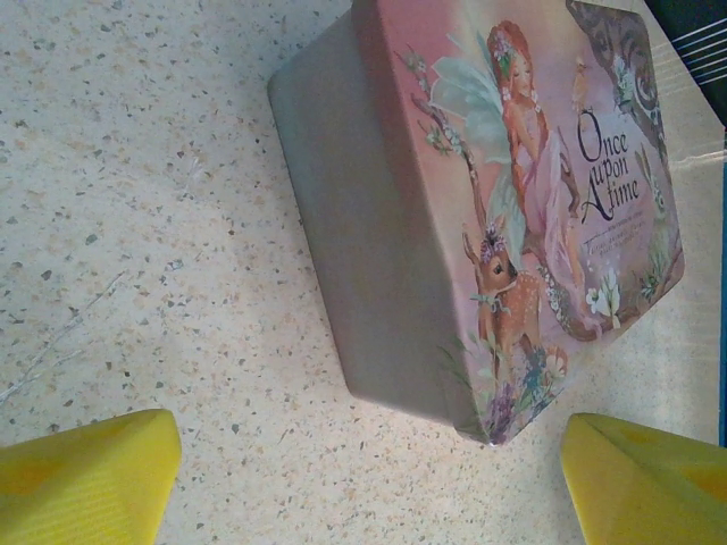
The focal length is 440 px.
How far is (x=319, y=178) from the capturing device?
0.197 meters

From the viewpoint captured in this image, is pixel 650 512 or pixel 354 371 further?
pixel 354 371

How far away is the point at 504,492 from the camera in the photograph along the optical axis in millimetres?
308

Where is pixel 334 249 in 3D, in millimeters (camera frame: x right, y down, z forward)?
(-13, -10, 202)

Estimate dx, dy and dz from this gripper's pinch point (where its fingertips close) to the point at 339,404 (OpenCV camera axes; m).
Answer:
(-0.014, 0.034, 0.134)

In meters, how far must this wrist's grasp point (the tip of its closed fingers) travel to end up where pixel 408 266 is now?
0.084

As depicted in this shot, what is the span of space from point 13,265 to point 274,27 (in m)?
0.154

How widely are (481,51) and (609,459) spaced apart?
6.06 inches

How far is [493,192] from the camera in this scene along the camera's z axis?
6.80 inches

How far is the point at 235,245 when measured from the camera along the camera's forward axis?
0.645 feet

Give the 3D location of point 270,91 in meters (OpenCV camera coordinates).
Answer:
(-0.043, -0.085, 0.207)

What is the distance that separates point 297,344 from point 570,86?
185mm

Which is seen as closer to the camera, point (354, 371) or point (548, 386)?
point (548, 386)

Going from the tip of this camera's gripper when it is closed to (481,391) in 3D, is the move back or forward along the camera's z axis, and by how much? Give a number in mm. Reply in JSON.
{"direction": "forward", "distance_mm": 70}

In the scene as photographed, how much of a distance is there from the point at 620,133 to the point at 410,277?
0.175 meters

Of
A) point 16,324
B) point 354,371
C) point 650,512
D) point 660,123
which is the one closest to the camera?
point 650,512

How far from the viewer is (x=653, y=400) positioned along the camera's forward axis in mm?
480

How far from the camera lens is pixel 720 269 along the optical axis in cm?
66.6

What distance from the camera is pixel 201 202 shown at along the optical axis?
18.8cm

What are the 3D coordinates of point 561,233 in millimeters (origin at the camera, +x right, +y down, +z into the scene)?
(93, -18, 206)

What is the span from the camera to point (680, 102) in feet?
1.935

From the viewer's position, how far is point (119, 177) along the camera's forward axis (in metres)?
0.169

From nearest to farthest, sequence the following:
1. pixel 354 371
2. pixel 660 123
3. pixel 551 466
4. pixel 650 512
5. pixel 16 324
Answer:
pixel 650 512 → pixel 16 324 → pixel 354 371 → pixel 660 123 → pixel 551 466

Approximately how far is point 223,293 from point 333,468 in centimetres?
10.5

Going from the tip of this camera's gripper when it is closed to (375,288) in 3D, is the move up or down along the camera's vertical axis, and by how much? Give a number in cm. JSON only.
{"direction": "up", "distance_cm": 2.7}

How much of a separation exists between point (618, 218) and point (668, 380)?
376mm

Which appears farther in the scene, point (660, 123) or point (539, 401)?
point (660, 123)
